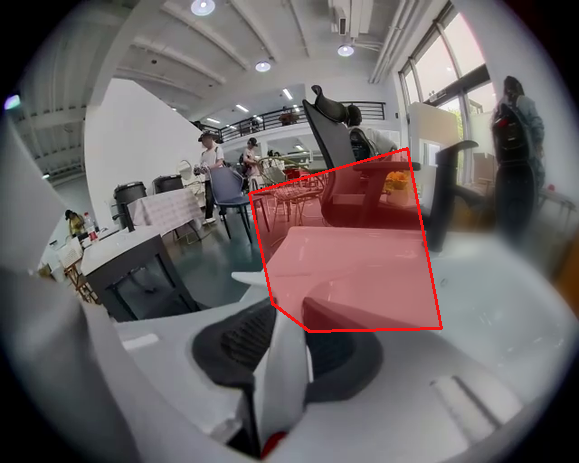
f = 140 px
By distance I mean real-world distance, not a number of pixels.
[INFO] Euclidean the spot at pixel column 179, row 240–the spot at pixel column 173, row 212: 26.3 inches.
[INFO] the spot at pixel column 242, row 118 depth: 197.8 inches.
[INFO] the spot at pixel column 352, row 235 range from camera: 10.8 inches.
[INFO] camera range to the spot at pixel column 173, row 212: 45.5 inches.
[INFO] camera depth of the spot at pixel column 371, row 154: 36.3 inches.
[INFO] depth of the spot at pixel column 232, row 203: 49.9 inches.
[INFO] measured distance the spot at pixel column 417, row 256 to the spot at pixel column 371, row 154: 42.0 inches.
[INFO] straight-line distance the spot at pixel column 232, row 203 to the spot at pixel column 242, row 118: 251.1 inches.
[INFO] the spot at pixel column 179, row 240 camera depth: 63.8 inches.
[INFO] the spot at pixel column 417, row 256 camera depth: 7.9 inches.
